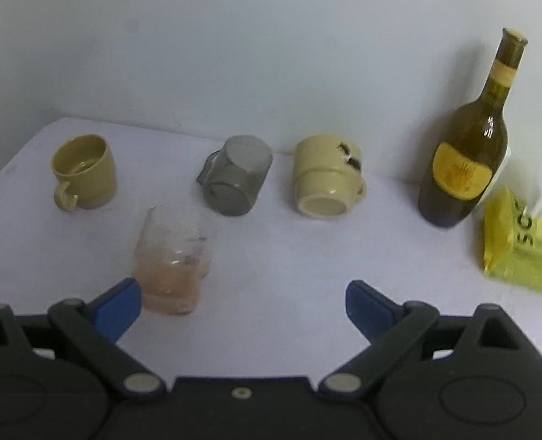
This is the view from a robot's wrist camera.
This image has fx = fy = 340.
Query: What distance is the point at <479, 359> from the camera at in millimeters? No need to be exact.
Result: Along the camera's viewing axis, the point at <479, 359> is 61mm out.
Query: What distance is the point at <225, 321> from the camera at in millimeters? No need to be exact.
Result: Along the camera's viewing axis, the point at <225, 321> is 334mm out.
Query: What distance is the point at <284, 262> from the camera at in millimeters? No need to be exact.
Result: Along the camera's viewing axis, the point at <284, 262> is 380mm out.
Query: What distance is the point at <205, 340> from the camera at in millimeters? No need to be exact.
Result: Along the camera's viewing axis, the point at <205, 340> is 319mm out.
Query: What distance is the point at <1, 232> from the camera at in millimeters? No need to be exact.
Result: Along the camera's viewing axis, the point at <1, 232> is 406mm out.
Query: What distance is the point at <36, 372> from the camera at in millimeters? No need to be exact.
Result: Along the camera's viewing axis, the point at <36, 372> is 52mm out.
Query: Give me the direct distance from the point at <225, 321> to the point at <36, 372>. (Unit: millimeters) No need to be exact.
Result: Measured point to point, the point at <225, 321> and the point at <36, 372> are 291mm apart.
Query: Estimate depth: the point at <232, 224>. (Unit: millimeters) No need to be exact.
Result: The estimated depth of the point at <232, 224> from the camera is 416mm.
